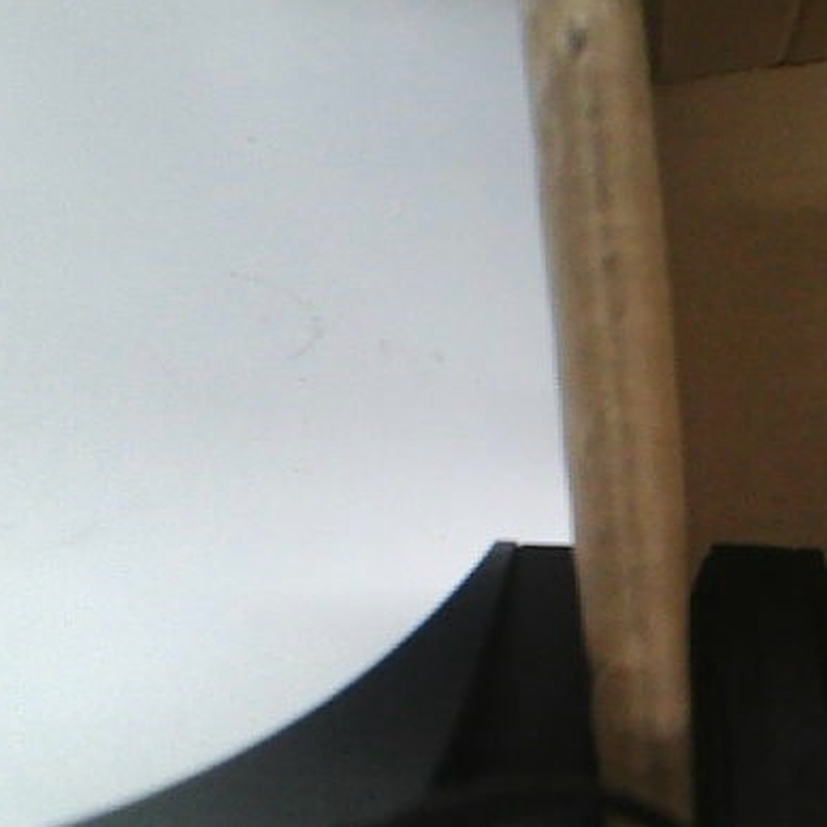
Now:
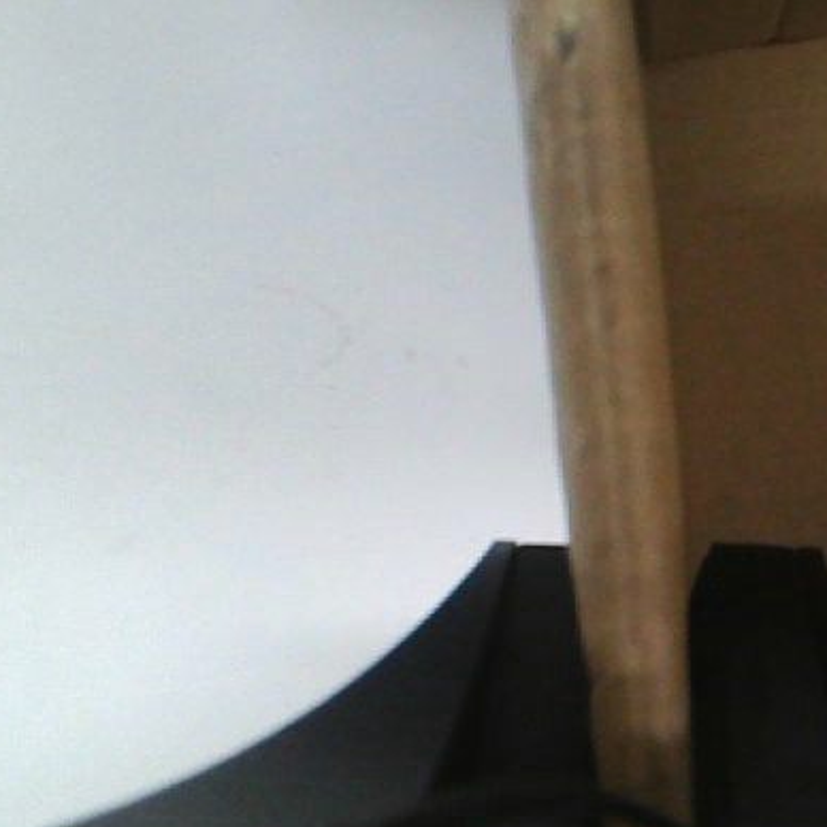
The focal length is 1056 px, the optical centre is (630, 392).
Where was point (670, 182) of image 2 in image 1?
[671, 195]
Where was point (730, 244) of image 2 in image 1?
[730, 259]
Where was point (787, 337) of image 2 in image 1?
[786, 355]
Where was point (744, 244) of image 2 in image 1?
[745, 259]
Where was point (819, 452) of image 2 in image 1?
[816, 472]
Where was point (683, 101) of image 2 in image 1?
[686, 113]
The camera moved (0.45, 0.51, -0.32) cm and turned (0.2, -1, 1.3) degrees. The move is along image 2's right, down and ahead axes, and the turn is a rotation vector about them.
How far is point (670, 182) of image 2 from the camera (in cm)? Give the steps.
In image 1: (671, 195)
Lens distortion: small
Without the rotation = (671, 195) rotated by (-0.2, 1, -1.3) degrees = (685, 198)
Parallax in y = 198 - 182 = 16 px
Pixels from centre = 198 - 392 = -194 px
Depth = (focal length * move down - pixels from centre * move ahead) / parallax = (1056 * 0.51 - (-194) * (-0.32)) / 16 = (538.56 - 62.08) / 16 = 476.48 / 16 = 29.8 cm
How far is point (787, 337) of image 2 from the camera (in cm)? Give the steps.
In image 1: (786, 355)
Lens distortion: small
Without the rotation = (786, 355) rotated by (-0.2, 1, -1.3) degrees = (804, 355)
Parallax in y = 355 - 337 = 18 px
Pixels from centre = 355 - 392 = -37 px
Depth = (focal length * move down - pixels from centre * move ahead) / parallax = (1056 * 0.51 - (-37) * (-0.32)) / 18 = (538.56 - 11.84) / 18 = 526.72 / 18 = 29.3 cm
